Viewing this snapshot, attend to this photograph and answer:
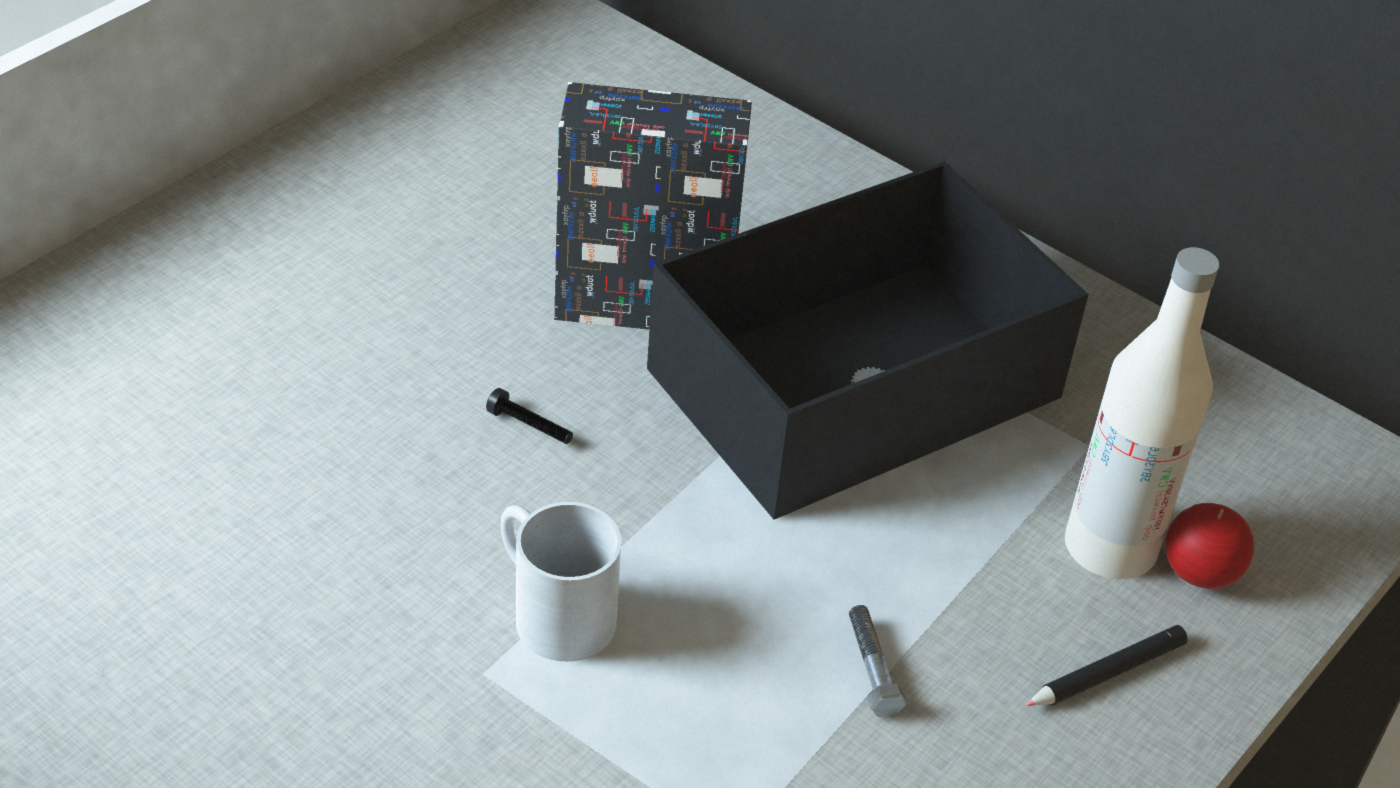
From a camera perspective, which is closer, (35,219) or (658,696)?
(658,696)

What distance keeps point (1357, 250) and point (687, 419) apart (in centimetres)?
62.5

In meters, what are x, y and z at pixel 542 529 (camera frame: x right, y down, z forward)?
(-0.118, 0.101, 1.559)

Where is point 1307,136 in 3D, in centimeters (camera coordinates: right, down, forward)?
(53.5, -22.7, 183.1)

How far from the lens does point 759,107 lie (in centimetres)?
207.9

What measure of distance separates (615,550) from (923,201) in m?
0.495

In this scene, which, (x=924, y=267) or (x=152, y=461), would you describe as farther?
(x=924, y=267)

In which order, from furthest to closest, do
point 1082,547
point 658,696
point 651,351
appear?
point 651,351 → point 1082,547 → point 658,696

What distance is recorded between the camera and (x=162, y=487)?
1.661 m

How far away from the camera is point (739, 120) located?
1708 mm

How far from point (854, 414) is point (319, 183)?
605 mm

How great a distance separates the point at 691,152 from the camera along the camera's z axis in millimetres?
1693

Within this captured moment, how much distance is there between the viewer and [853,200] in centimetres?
179.6

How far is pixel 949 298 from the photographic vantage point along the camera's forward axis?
6.183 feet

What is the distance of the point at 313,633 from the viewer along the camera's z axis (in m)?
1.566

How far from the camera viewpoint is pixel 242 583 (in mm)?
1596

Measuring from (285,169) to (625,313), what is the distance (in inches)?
14.98
